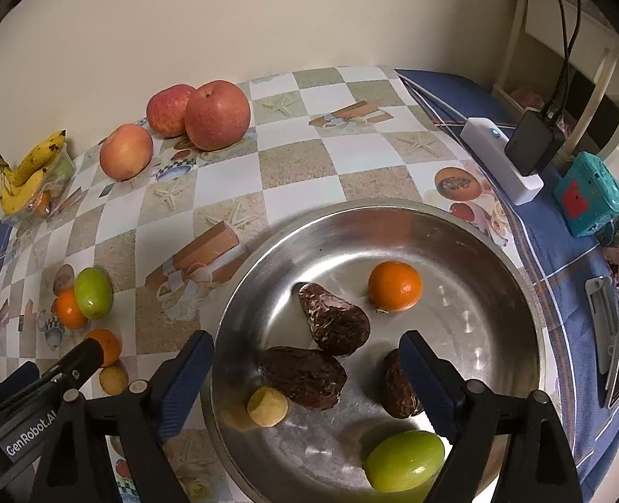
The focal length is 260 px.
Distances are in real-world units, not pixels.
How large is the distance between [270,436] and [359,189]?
0.661 feet

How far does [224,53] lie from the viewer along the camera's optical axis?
288mm

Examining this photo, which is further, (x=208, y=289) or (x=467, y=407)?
(x=208, y=289)

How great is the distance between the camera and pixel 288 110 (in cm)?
29.4

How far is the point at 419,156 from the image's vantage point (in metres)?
0.23

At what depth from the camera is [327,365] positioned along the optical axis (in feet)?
0.44

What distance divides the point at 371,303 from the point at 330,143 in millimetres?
162

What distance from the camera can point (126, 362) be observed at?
165mm

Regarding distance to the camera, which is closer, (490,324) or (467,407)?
(467,407)

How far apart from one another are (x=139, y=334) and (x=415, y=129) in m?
0.35

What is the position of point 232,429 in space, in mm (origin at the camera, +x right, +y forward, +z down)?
(-46, 124, 106)

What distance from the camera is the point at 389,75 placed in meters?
0.31

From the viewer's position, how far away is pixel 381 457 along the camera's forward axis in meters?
0.11

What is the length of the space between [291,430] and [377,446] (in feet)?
0.19

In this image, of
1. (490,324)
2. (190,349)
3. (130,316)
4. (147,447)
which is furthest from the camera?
(130,316)

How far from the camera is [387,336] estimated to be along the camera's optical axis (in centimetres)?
16.8

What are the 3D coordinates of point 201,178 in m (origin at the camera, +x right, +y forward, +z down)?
(-0.109, 0.240, -0.075)

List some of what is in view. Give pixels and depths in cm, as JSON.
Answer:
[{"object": "steel bowl", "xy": [509, 270], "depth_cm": 14.9}]
